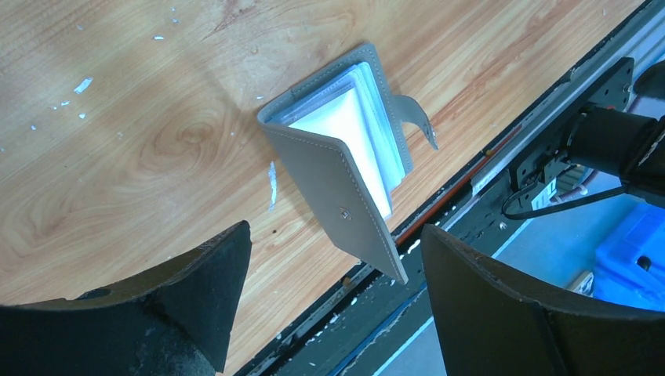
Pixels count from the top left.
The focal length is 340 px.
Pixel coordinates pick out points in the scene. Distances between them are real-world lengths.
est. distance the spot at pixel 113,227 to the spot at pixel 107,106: 6.3 centimeters
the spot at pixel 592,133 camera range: 34.1 centimeters
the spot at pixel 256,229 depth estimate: 22.1 centimeters
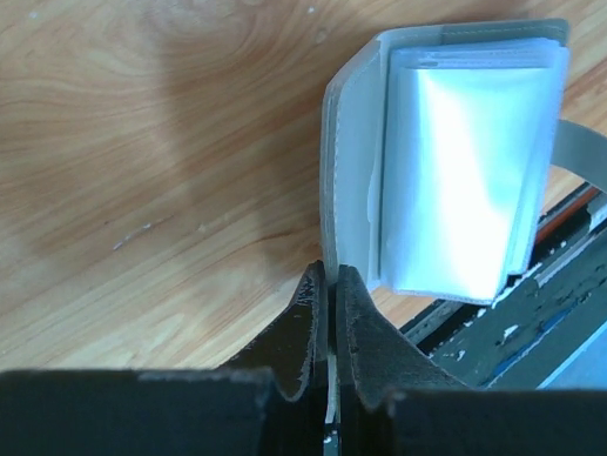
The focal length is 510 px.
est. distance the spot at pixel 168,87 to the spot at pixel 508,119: 11.2 centimeters
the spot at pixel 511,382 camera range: 32.7 centimeters
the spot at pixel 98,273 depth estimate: 15.5 centimeters
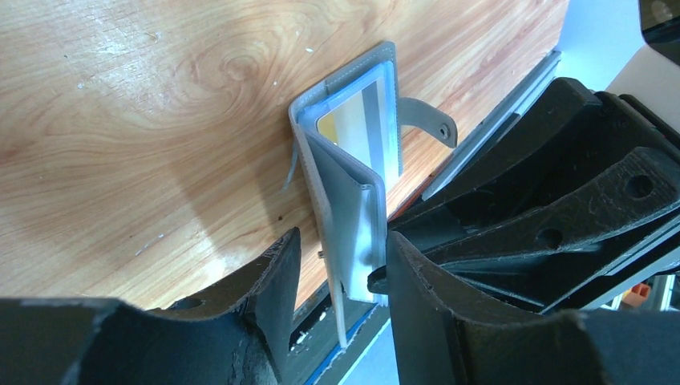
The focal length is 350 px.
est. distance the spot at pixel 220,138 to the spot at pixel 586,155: 15.5 centimeters
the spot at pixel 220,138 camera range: 14.6 centimeters
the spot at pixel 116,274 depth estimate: 13.3 centimeters
